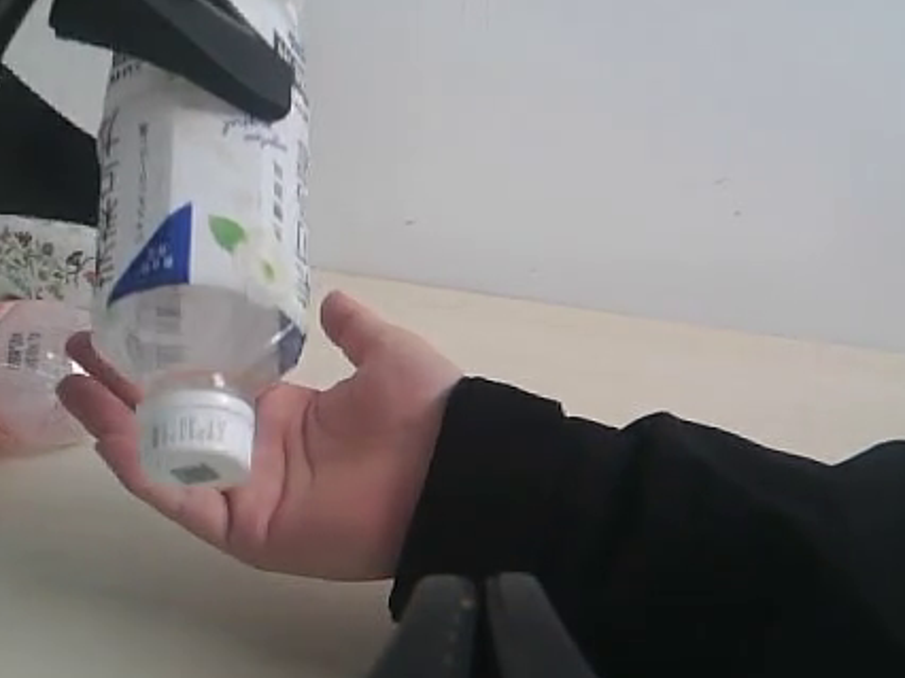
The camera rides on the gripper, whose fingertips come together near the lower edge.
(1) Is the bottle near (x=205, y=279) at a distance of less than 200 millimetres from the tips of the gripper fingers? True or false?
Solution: true
